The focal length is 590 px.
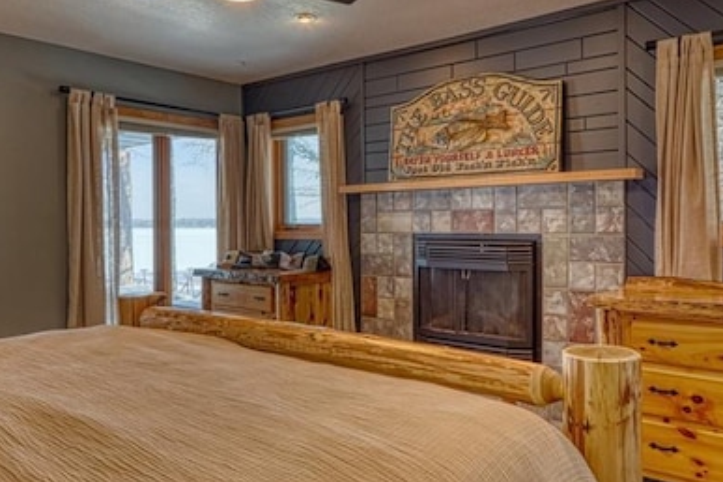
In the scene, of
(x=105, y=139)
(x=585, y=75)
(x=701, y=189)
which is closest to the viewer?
(x=701, y=189)

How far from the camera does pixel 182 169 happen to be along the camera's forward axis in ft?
16.4

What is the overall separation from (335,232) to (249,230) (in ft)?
3.37

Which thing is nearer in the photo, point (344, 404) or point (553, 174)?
point (344, 404)

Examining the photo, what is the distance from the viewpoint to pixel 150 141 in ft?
15.7

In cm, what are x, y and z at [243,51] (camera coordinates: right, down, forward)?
(-85, -137, 422)

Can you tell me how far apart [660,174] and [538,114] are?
2.68ft

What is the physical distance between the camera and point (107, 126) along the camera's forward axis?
13.8ft

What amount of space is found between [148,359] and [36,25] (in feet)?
9.20

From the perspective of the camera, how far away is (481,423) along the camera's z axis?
1.18 metres

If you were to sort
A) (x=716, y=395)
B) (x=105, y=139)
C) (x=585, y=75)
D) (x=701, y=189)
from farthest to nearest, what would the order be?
1. (x=105, y=139)
2. (x=585, y=75)
3. (x=701, y=189)
4. (x=716, y=395)

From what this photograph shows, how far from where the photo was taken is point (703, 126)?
2882 millimetres

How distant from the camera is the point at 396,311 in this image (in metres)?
4.22

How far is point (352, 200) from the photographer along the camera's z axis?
14.8 feet

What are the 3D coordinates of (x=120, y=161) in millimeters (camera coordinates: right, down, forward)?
(-1833, -607, 4471)

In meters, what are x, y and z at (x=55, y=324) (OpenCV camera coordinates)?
(-2.09, 0.56, 4.04)

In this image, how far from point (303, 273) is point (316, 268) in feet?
0.58

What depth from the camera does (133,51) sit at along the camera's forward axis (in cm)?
419

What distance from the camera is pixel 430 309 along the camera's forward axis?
406cm

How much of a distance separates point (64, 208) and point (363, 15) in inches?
95.3

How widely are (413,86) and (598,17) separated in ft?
4.28

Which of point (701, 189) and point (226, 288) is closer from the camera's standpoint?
point (701, 189)
